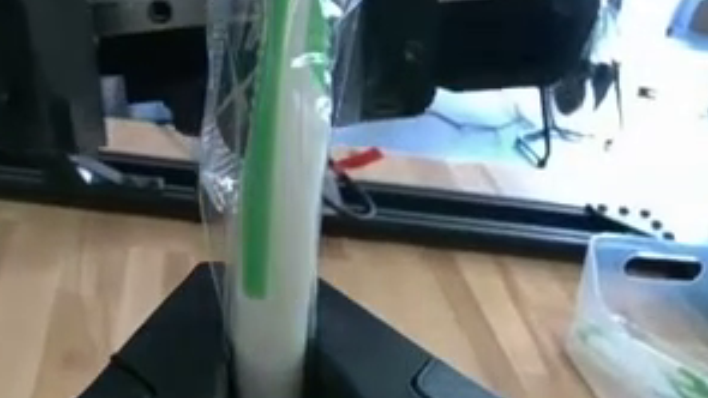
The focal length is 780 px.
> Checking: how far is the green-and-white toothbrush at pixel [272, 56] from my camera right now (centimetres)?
Close to 7.6 centimetres.
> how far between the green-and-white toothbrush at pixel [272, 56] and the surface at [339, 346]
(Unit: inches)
Around 1.2 inches, point to point.
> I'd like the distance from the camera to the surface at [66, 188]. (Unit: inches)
I'd estimate 23.5 inches.
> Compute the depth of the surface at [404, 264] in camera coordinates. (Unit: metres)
Around 0.641 metres.
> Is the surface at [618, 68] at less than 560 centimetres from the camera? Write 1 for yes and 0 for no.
1
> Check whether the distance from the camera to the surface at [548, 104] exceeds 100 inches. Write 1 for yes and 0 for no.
1
